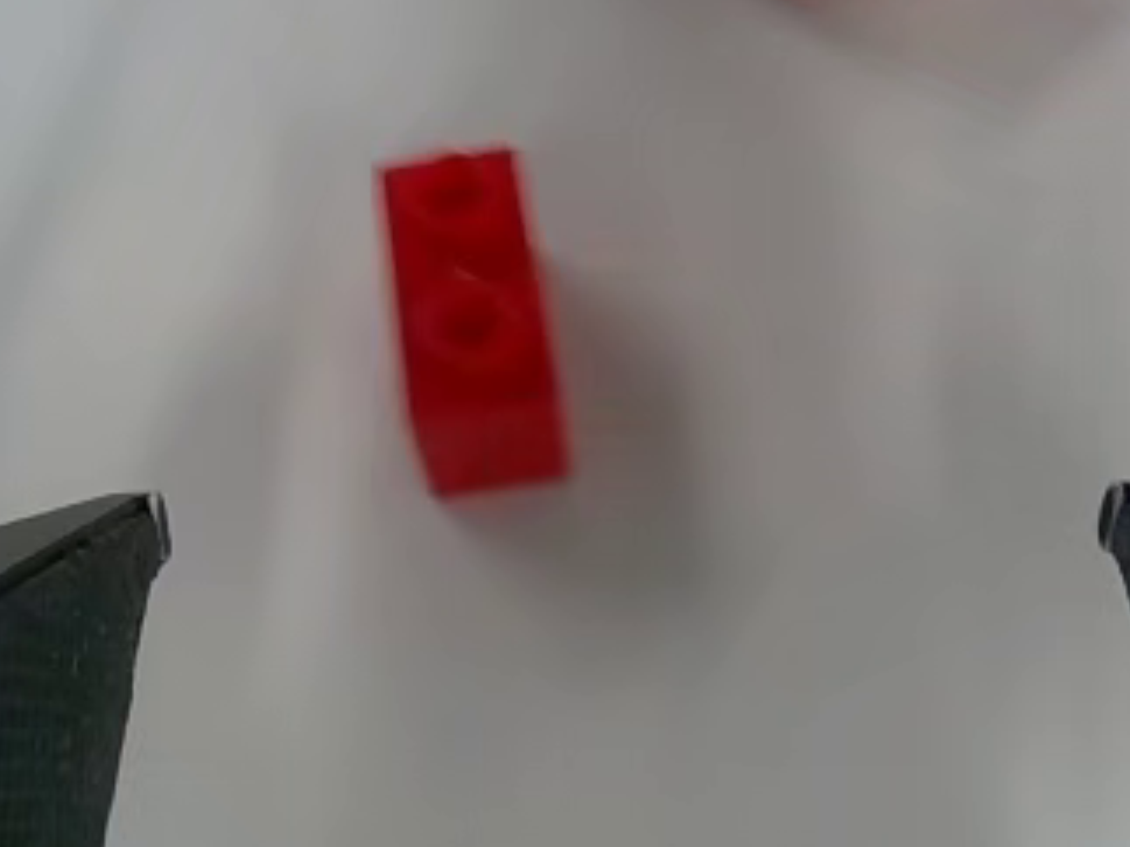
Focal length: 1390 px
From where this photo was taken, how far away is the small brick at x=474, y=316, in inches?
5.9 in
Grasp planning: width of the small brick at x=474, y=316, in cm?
1.6 cm
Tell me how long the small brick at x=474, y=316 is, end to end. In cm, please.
3.9 cm
